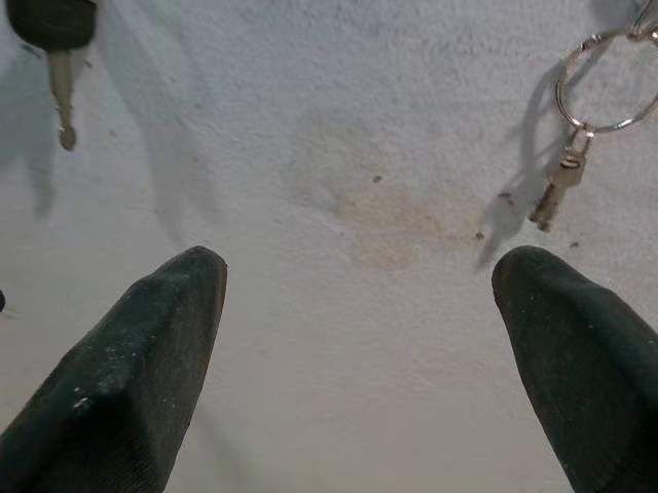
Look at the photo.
**Question:** Which is nearest the camera out of the black-headed key @ (57, 52) and the surface at (289, 339)?
**Answer:** the black-headed key @ (57, 52)

**Question:** Which is nearest the camera out of the surface at (349, 241) and the ringed keys @ (586, 135)?
**Answer:** the ringed keys @ (586, 135)

**Question:** Which is nearest the camera out of the surface at (80, 239) and the surface at (575, 75)?
**Answer:** the surface at (575, 75)

**Question:** Which is nearest the camera out of the surface at (238, 84) and the surface at (340, 312)?
**Answer:** the surface at (238, 84)

**Question:** How far away from the viewer does the surface at (492, 118) sit?
**Answer:** 18.0 cm

**Question:** how far between the black-headed key @ (57, 52) and the ringed keys @ (586, 135)
**Answer:** 22.9 cm

